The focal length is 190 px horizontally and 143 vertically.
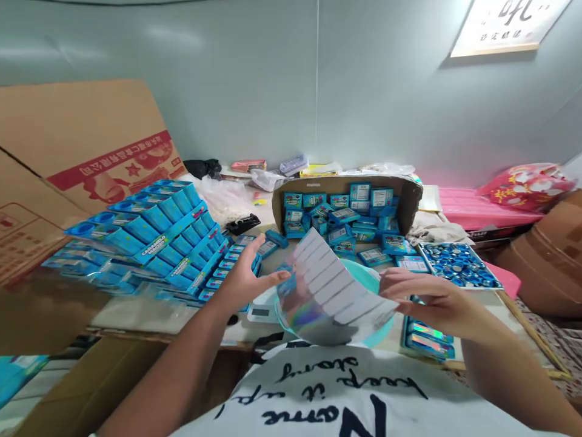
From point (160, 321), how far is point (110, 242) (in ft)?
1.84

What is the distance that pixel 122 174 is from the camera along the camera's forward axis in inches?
26.74

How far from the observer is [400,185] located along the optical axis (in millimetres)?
753

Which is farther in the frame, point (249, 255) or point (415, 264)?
point (415, 264)

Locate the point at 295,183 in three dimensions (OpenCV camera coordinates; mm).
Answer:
(21, -196, 798)

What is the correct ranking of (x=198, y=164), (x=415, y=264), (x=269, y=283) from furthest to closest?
(x=198, y=164)
(x=415, y=264)
(x=269, y=283)

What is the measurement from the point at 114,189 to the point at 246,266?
0.69 metres

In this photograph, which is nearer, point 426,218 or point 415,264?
point 415,264

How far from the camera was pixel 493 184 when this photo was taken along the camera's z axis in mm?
1164

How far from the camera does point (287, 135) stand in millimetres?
1191

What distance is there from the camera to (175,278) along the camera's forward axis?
42.3 centimetres

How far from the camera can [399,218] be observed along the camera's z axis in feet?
2.55

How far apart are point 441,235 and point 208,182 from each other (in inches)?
38.84

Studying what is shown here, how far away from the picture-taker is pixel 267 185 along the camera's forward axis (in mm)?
1078

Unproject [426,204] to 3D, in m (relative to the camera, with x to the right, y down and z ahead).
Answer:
(0.669, -0.091, 0.915)

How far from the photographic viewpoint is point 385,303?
0.670 feet

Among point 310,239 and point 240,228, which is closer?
point 310,239

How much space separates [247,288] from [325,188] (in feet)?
2.07

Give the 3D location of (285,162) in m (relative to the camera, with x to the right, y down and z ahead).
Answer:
(-0.031, -0.486, 1.229)

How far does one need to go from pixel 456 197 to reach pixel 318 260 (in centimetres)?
145.6

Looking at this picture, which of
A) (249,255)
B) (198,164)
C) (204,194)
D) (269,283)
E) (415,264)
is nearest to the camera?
(269,283)

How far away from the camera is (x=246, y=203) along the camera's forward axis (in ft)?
3.31

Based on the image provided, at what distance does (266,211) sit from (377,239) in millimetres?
585
